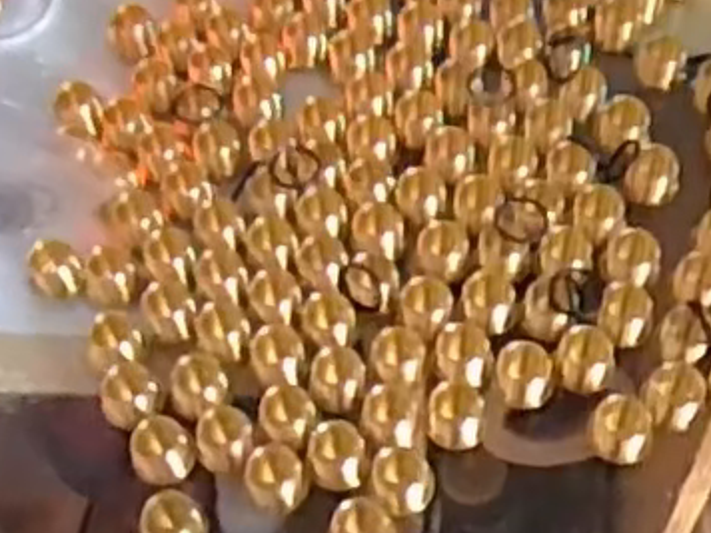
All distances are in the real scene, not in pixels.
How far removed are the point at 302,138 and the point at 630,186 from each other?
126mm

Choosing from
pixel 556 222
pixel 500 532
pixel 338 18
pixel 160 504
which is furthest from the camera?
pixel 500 532

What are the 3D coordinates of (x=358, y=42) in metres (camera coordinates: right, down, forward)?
(0.001, -0.092, 0.496)

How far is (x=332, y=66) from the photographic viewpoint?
495 mm

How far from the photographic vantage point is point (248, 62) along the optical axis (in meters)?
0.49

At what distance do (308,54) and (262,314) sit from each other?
12.2 centimetres

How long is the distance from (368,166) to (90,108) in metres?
0.12

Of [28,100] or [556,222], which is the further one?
[28,100]

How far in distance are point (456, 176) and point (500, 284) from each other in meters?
0.05

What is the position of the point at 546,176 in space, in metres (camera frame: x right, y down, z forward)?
(0.072, -0.034, 0.457)

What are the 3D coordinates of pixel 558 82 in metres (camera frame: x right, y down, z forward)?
(0.080, -0.072, 0.475)

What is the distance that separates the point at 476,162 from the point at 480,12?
0.07m

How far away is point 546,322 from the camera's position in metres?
0.43

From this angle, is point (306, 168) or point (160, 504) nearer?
point (160, 504)

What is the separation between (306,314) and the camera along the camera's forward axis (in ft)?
1.41

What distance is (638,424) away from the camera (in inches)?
15.98

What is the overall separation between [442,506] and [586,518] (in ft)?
0.31

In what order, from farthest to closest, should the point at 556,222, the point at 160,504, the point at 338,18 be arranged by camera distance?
the point at 338,18
the point at 556,222
the point at 160,504

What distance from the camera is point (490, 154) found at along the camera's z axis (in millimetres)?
463

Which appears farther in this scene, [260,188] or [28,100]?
[28,100]

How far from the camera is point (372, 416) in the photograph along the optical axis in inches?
16.30

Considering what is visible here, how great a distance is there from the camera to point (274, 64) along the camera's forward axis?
19.47 inches

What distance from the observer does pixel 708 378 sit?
0.41 metres
